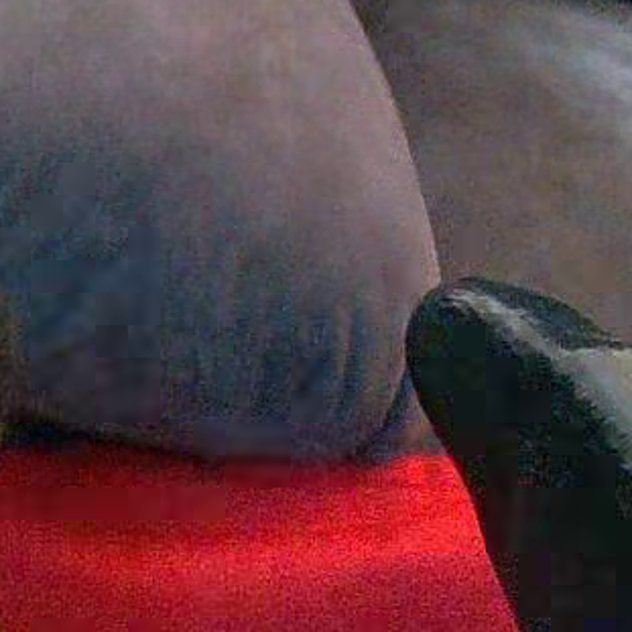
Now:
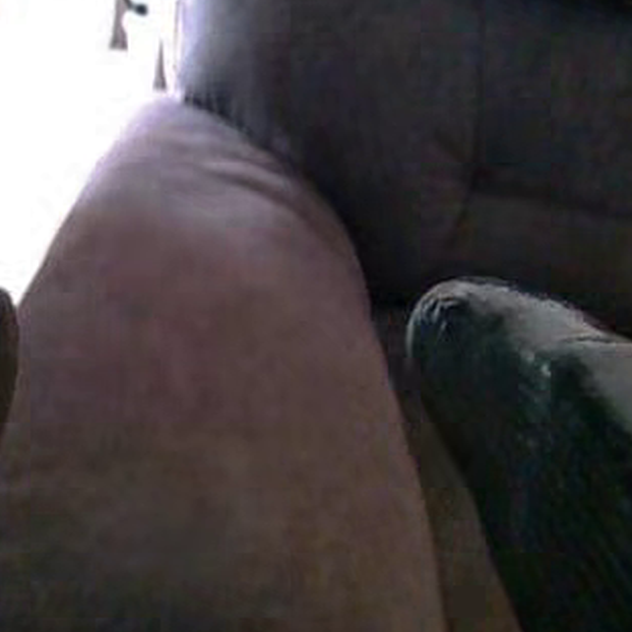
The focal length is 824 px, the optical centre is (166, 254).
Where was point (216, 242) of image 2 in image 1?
out of view
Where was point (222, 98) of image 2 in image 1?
out of view
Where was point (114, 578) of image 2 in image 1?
out of view
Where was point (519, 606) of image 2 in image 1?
on the gripper
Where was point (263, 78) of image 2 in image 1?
out of view
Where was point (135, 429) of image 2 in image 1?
out of view
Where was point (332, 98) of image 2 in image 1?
out of view
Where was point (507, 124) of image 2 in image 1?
out of view
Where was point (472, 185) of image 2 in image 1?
out of view
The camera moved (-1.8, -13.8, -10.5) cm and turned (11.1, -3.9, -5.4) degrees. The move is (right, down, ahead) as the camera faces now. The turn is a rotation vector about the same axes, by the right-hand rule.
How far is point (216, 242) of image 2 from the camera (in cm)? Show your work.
Match in image 1: out of view, so can't triangulate
Depth ≈ 55.9 cm
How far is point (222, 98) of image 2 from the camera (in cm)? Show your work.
Match in image 1: out of view, so can't triangulate
Depth ≈ 78.0 cm
